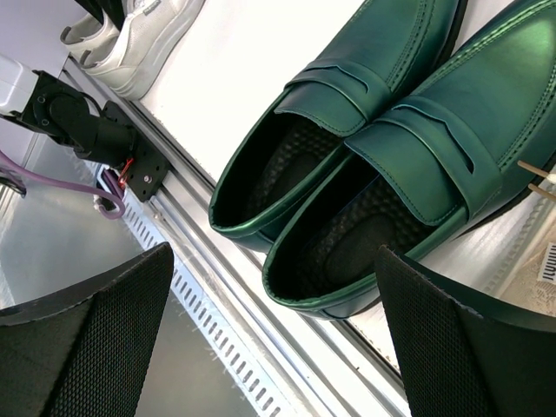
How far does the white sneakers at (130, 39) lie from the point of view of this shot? The white sneakers at (130, 39) is at a depth of 44 cm.
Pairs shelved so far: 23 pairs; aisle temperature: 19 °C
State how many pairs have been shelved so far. 23 pairs
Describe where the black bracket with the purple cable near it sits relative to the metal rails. The black bracket is next to the metal rails, on their left side.
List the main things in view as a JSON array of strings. ["green loafers", "white sneakers", "metal rails", "perforated metal strip", "black bracket", "purple cable", "black gripper fingers"]
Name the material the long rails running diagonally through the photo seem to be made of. Silvery metal
